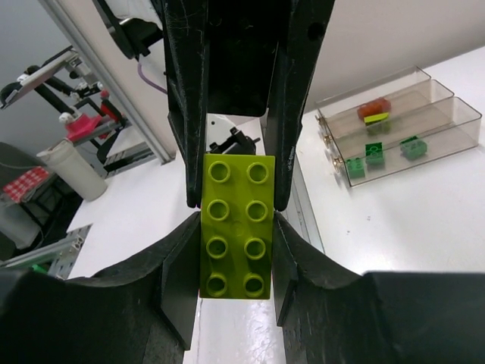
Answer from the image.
Looking at a see-through print of this image from behind, is the green brick seen at (x=354, y=164) to the right or left of the yellow-and-green lego seen at (x=238, y=186)?
left
From the viewpoint of someone looking back toward the camera, is the yellow-and-green lego seen at (x=238, y=186) left of the green brick seen at (x=354, y=164)?
no
If you set aside whichever of the yellow-and-green lego seen at (x=238, y=186) and the green brick seen at (x=354, y=164) is farther from the camera, is the green brick seen at (x=354, y=164) what remains?
no
